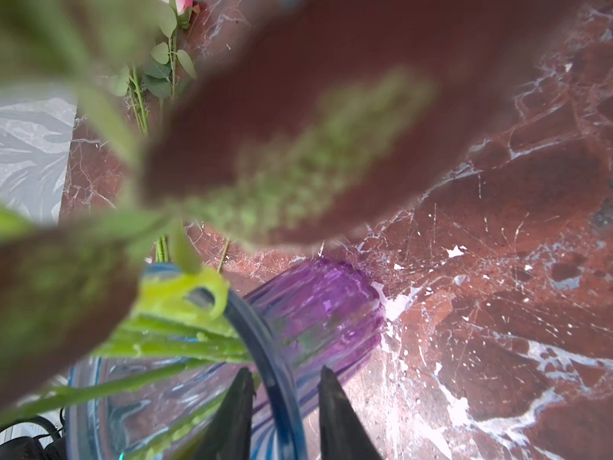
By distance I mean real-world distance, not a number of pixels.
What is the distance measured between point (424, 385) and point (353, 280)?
10.8 centimetres

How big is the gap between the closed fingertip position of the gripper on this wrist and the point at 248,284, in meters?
0.238

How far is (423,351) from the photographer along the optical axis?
252mm

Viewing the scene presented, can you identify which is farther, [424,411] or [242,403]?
[424,411]

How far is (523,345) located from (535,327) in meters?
0.017

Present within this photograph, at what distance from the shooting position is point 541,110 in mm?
240

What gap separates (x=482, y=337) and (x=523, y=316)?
1.34 inches

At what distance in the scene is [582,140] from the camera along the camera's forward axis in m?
0.230

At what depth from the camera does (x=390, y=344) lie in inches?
10.30

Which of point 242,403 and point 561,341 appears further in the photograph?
point 561,341

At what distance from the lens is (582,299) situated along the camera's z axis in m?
0.220

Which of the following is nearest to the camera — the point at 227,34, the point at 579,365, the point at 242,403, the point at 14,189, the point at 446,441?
the point at 242,403

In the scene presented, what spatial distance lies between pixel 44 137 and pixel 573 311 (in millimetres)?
864

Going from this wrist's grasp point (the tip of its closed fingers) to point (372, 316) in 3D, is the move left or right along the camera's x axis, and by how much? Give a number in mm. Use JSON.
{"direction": "right", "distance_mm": 74}

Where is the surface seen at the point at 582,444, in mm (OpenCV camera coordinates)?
(204, 149, 212)

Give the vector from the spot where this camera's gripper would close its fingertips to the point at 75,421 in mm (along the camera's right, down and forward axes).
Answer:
(-101, 35, 20)

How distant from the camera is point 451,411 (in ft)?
0.788

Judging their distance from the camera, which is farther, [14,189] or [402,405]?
[14,189]

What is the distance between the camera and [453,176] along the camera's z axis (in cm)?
25.8

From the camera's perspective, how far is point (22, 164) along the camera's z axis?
482 mm

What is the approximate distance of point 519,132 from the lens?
0.800 feet

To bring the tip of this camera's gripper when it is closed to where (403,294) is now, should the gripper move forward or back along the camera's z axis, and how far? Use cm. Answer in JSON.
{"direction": "forward", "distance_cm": 16.8}

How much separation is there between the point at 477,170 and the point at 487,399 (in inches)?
7.30

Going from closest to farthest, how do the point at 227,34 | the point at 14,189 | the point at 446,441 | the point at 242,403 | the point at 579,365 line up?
the point at 242,403
the point at 579,365
the point at 446,441
the point at 227,34
the point at 14,189

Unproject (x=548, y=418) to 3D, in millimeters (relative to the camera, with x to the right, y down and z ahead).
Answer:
(187, 138, 220)

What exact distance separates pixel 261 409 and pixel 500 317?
0.221 meters

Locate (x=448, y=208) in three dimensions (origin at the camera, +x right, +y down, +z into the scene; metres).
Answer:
(0.131, -0.019, 0.256)
